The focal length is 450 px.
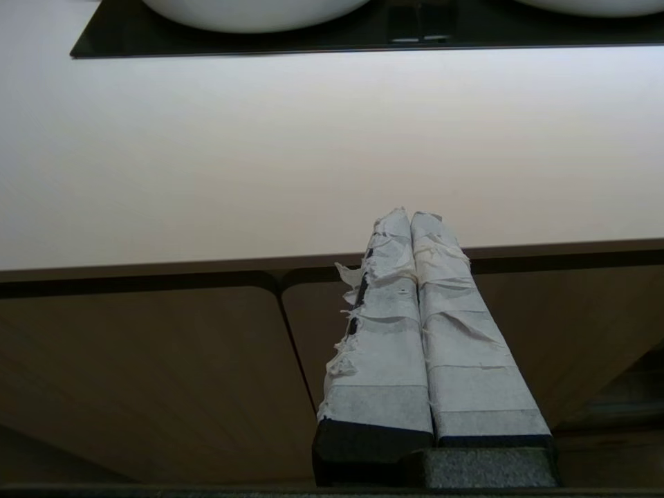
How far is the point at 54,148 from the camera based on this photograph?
41.4cm

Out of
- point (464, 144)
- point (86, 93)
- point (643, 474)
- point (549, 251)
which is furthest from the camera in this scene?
point (643, 474)

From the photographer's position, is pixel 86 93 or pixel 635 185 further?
pixel 86 93

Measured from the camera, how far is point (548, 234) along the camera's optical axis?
0.326 metres

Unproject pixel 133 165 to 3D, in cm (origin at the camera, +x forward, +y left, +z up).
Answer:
(39.5, 16.6, 7.0)

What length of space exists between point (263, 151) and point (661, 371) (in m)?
0.918

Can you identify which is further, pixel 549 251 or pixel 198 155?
pixel 198 155

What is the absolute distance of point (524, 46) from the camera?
475 millimetres

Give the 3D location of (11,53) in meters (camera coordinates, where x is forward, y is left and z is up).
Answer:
(0.498, 0.331, 0.203)

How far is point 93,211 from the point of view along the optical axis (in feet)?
1.207

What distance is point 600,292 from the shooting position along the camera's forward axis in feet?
1.224

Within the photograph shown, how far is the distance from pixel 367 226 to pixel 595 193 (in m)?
0.188

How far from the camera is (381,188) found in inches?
14.28

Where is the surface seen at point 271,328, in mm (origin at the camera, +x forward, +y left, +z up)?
(415, 54, -72)

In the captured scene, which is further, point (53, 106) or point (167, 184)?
point (53, 106)

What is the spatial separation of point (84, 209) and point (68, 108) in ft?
0.447

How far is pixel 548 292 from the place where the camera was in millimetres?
371

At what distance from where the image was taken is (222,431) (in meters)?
0.696

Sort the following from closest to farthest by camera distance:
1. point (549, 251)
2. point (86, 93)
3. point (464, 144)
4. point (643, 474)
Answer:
point (549, 251)
point (464, 144)
point (86, 93)
point (643, 474)

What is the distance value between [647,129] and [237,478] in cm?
99.7

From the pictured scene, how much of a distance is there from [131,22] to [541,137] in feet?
1.534

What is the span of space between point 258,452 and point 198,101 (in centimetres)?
63.6

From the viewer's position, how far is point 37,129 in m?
0.428
